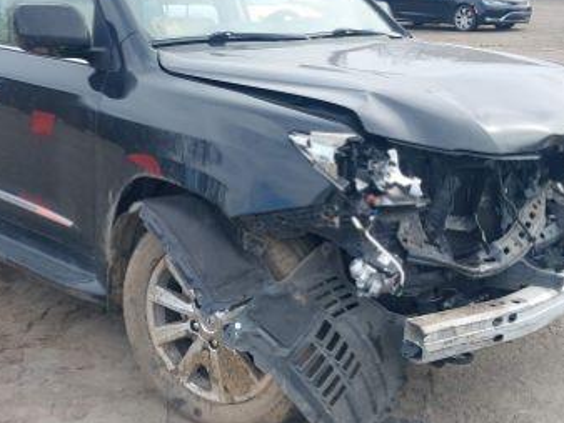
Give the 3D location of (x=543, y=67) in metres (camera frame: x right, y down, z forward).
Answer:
(1.13, -0.63, 3.98)

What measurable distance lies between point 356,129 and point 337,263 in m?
0.55

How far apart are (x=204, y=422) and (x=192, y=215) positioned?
836 mm

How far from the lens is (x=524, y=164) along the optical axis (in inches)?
143

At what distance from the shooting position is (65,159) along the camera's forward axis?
13.0 ft

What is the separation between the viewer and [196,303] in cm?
342

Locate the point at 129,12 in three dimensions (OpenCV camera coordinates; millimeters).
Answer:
(-661, -864, 3818)

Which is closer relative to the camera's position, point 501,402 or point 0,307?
point 501,402

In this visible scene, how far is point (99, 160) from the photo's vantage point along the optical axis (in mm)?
3784

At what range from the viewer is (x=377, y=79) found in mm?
3415

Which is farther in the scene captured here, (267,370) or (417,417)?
(417,417)

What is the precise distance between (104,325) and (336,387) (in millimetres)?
1806

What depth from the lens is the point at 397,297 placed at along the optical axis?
339cm

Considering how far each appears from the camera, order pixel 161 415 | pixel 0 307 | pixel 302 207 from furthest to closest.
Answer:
pixel 0 307
pixel 161 415
pixel 302 207

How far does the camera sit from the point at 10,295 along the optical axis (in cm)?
496

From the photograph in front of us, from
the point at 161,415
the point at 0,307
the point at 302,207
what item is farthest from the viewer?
the point at 0,307

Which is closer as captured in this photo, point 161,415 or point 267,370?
point 267,370

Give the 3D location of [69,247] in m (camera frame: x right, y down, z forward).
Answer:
(-0.99, 0.17, 4.10)

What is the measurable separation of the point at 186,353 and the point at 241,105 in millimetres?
1055

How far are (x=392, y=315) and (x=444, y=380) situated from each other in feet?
3.16

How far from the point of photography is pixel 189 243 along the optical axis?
11.0 ft

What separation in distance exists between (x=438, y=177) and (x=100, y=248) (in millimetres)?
1512

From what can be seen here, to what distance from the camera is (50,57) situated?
13.2 feet
